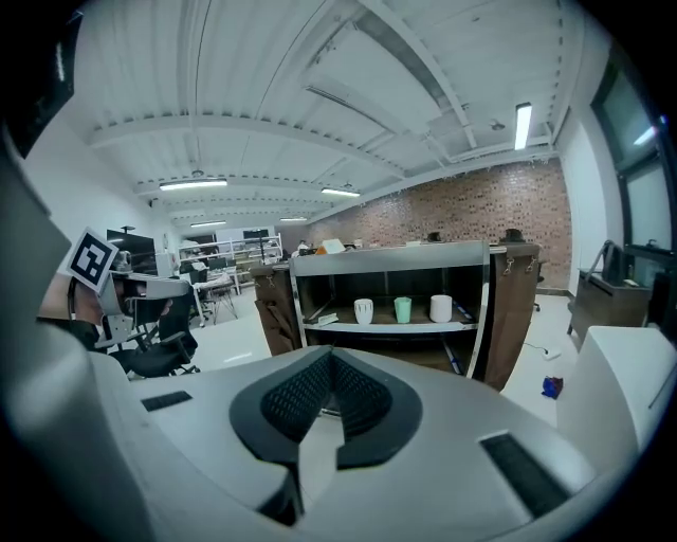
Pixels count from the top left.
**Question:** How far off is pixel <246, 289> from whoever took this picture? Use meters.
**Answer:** That's 4.549 meters.

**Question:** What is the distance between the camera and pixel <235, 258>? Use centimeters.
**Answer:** About 446.8 centimeters.

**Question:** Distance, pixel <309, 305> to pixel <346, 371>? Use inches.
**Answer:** The distance is about 27.8 inches.

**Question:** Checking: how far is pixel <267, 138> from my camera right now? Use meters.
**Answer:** 1.885 meters, roughly.

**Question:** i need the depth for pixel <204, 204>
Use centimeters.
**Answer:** About 341.7 centimeters from the camera.

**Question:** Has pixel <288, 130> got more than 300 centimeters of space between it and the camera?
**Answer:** no

